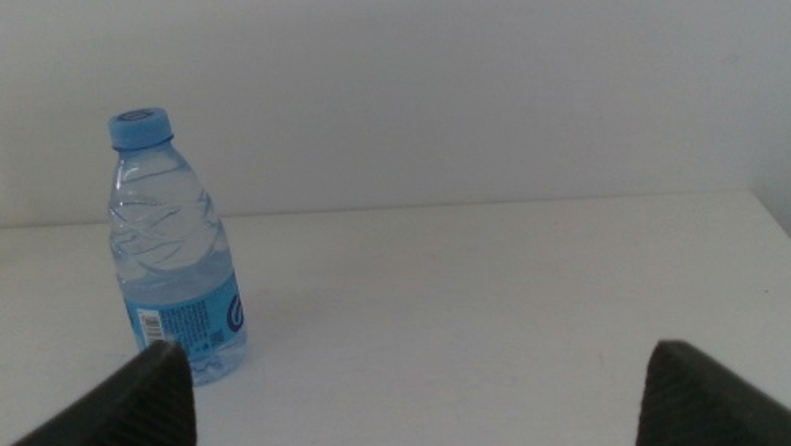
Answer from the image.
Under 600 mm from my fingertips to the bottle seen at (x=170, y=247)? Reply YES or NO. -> YES
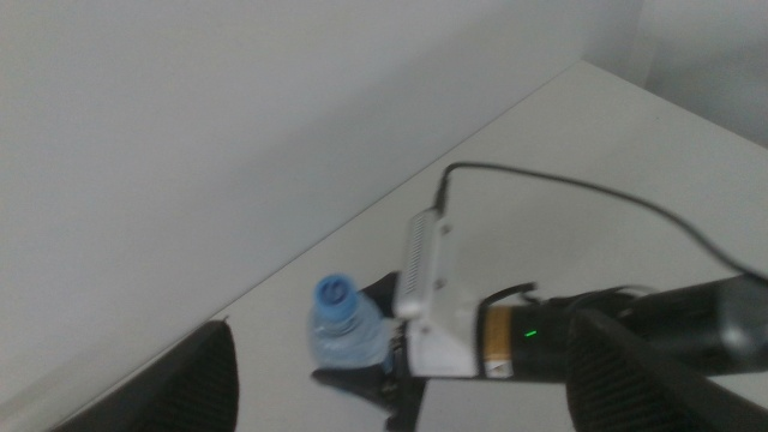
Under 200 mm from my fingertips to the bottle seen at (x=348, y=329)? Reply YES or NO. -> NO
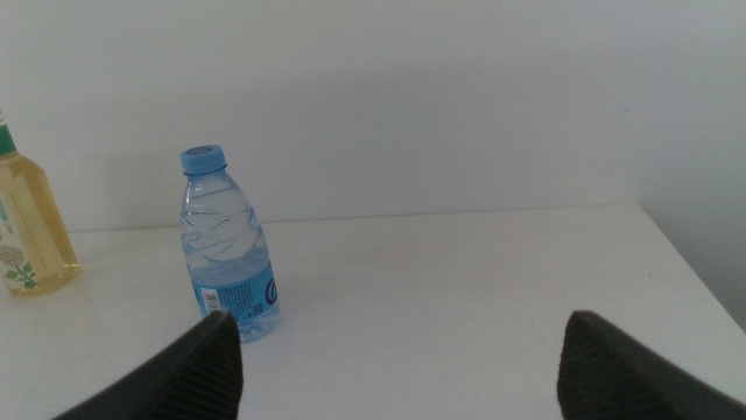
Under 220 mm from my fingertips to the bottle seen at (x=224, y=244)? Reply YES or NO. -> NO
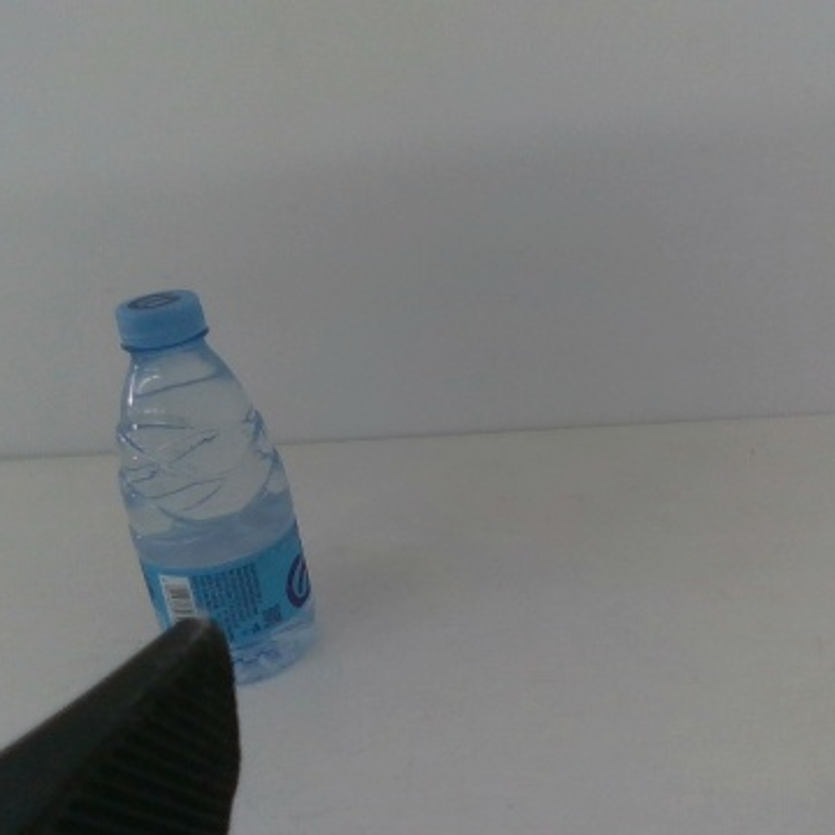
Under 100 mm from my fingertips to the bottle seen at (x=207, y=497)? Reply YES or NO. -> NO
